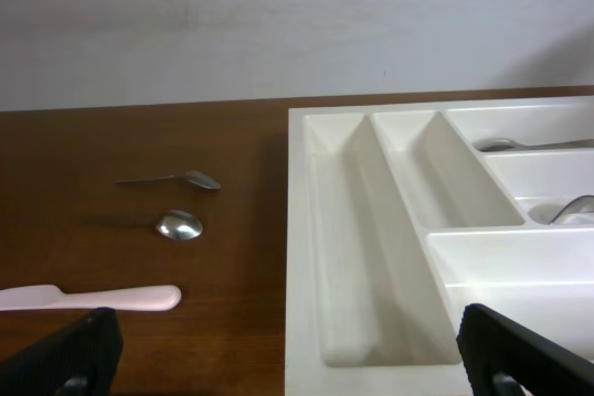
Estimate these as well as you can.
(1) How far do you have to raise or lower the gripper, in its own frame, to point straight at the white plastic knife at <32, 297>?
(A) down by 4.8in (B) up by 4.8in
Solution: A
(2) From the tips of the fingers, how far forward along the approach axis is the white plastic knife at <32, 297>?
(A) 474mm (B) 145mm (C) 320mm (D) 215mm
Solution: B
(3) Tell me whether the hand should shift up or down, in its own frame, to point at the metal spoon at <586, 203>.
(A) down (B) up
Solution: A
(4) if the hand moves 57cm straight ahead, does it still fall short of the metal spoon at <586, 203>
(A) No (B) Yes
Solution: A
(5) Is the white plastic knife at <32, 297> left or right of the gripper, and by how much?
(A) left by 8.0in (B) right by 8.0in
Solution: A
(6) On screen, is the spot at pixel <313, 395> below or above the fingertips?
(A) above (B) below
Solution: B
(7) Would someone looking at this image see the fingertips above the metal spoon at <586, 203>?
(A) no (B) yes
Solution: A
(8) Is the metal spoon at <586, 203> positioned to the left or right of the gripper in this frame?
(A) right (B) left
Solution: A
